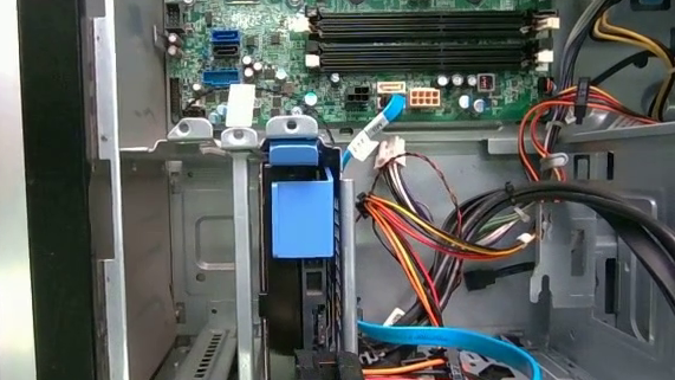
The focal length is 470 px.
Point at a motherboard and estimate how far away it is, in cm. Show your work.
Location: (339, 7)
Endpoints: (166, 14), (547, 14)
Span in the image = 547 - 166 = 381 px
Real span: about 23.8 cm
Distance from the camera = focal length * real span / span in the image = 470 * 23.8 / 381 = 29.4 cm
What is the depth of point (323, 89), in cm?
29.8
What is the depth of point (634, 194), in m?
0.232
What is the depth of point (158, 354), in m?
0.256
